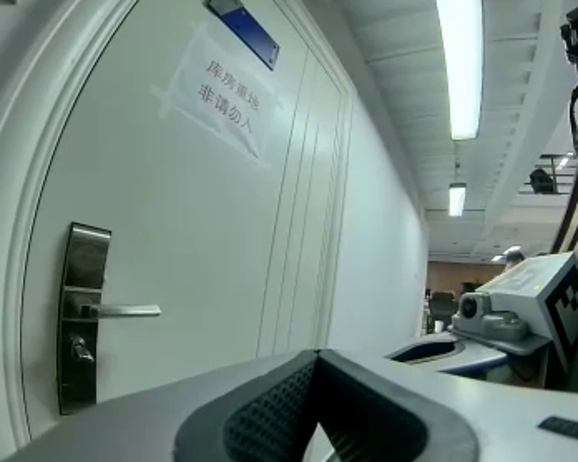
How far into the scene is the surface at x=532, y=127, counting from the camera?
A: 4 feet
B: 2 feet
C: 3 feet
D: 6 feet
A
camera to the surface at x=479, y=138 distance pls
A: 23 feet
B: 3 feet
C: 6 feet
D: 12 feet
C
The surface at x=387, y=152 further away than the surface at x=545, y=190?
A: Yes
B: No
B
What is the true 3D distance from the surface at x=545, y=190 to the surface at x=220, y=158?
A: 19 feet
B: 4 feet
C: 9 feet
D: 42 feet
A
How far does the camera sit from the surface at x=188, y=326?
A: 2 feet
B: 4 feet
A
